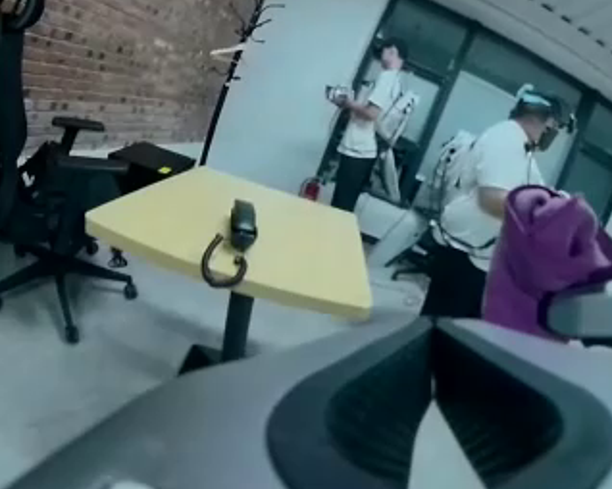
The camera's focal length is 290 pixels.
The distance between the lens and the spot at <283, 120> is 274.5 cm.
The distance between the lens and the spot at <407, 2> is 220.1 cm.
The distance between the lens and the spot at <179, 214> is 72.6 cm.
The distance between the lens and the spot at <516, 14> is 158.5 cm.
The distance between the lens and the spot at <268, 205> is 97.8 cm.
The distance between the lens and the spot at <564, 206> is 10.4 cm.
